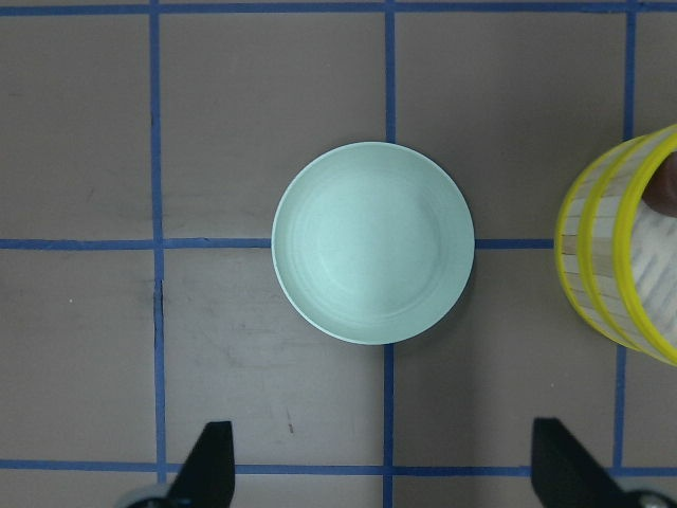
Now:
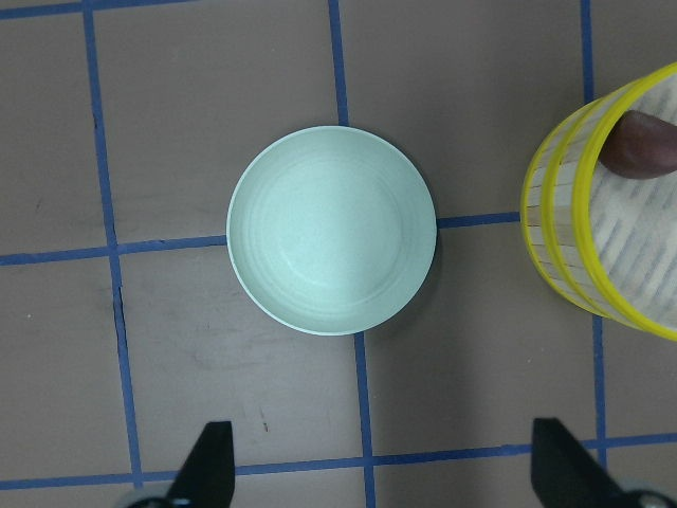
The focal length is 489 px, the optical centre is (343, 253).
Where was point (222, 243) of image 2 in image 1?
[265, 246]
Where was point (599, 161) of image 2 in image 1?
[642, 197]
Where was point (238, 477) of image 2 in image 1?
[257, 477]
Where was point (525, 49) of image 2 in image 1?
[570, 84]
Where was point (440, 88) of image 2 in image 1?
[486, 114]
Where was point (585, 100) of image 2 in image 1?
[624, 137]
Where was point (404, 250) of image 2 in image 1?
[440, 267]
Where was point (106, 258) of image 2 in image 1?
[151, 251]
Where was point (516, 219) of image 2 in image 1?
[550, 246]
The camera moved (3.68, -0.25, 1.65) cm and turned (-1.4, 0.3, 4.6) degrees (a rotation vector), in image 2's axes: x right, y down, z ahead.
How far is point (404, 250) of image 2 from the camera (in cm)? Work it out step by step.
Same point in image 1: (440, 267)
Lens distortion: small
With the camera's turn undone = (440, 267) rotated by (1.4, -0.3, -4.6) degrees = (438, 247)
Disparity in x = 438 - 404 = 34 px
Pixels from centre = 438 - 343 = 95 px
Depth = (focal length × move right - pixels from centre × move ahead) / disparity = (489 × 3.68 - 95 × 1.65) / 34 = (1799.52 - 156.75) / 34 = 1642.77 / 34 = 48.3 cm
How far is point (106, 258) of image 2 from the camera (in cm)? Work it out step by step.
Same point in image 1: (151, 251)
Lens distortion: small
With the camera's turn undone = (151, 251) rotated by (1.4, -0.3, -4.6) degrees = (148, 255)
Disparity in x = 148 - 106 = 42 px
Pixels from centre = 148 - 343 = -195 px
Depth = (focal length × move right - pixels from centre × move ahead) / disparity = (489 × 3.68 - (-195) × 1.65) / 42 = (1799.52 - (-321.75)) / 42 = 2121.27 / 42 = 50.5 cm
